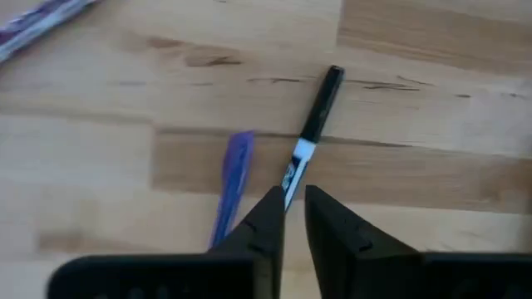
Starting above the purple marker located at (233,183), does the gripper need to move left in the image to reach the black-capped marker located at (315,124)? no
If the wrist camera were rolled a full turn about its viewing axis before the shot, which side of the purple marker located at (233,183) would the black-capped marker located at (315,124) appear on, right or left? right
